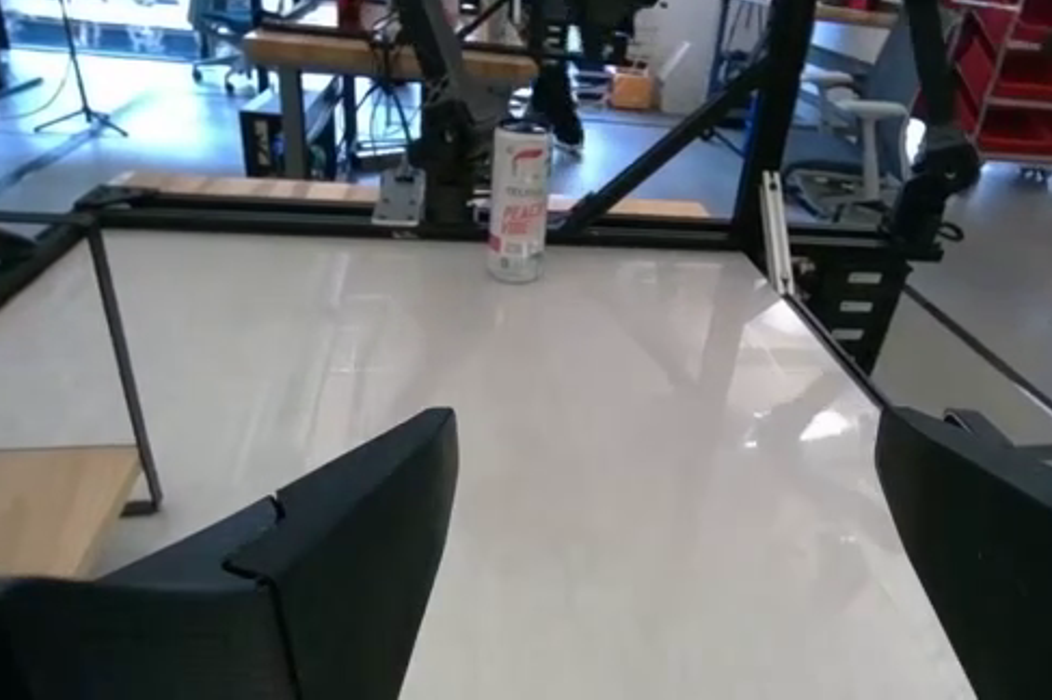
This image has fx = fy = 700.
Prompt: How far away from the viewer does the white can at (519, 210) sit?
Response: 28.1 inches

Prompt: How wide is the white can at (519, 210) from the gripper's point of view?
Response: 2.2 inches

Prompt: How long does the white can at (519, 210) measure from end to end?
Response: 6.6 inches

